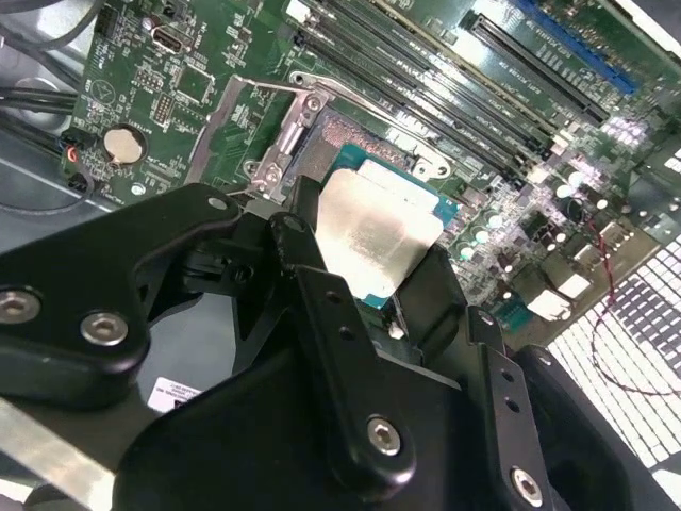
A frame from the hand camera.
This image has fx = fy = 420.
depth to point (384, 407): 0.066 metres
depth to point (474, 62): 0.211 metres
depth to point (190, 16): 0.201 metres
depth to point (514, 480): 0.066 metres
